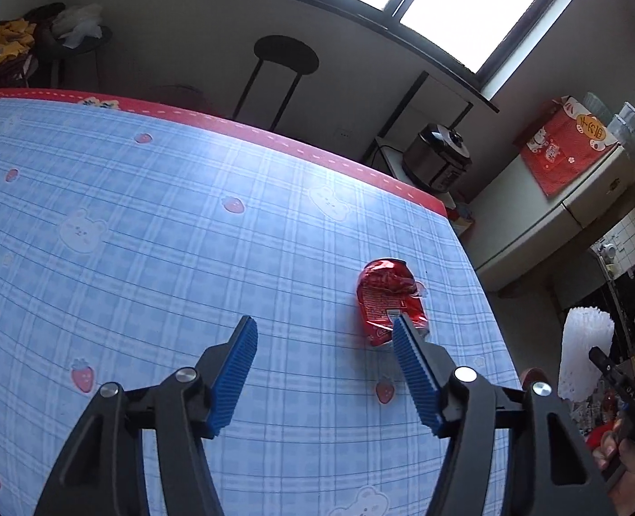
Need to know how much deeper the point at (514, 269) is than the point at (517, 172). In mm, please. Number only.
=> 217
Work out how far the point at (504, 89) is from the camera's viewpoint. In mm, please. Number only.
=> 1037
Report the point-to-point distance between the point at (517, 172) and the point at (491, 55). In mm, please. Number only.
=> 717
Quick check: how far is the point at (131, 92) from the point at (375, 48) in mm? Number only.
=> 1101
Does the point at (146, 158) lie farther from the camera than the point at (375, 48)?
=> No
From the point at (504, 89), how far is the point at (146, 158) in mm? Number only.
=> 1633
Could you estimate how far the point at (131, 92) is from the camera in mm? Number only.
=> 874
